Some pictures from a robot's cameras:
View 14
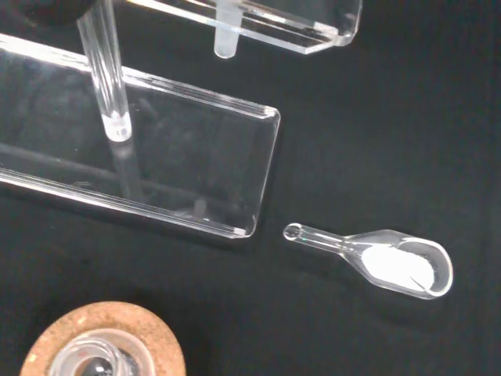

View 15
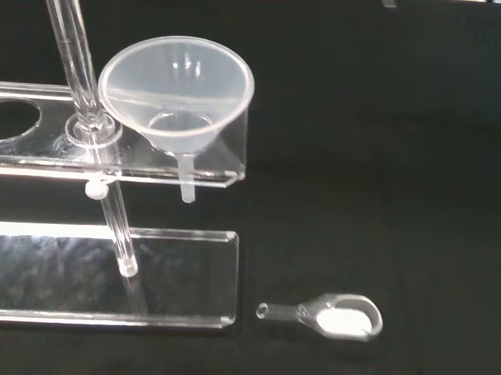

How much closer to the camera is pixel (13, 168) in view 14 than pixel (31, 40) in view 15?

0.395 m.

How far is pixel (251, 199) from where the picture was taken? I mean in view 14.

0.308 m.

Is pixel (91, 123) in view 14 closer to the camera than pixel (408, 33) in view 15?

Yes.

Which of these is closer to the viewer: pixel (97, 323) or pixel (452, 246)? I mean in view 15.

Pixel (97, 323).

